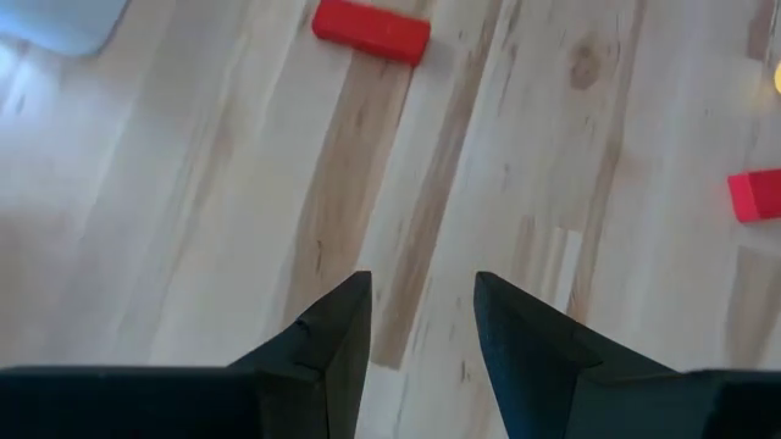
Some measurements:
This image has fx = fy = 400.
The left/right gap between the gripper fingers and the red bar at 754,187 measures 20 centimeters to the right.
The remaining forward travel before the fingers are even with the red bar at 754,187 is 13 centimeters.
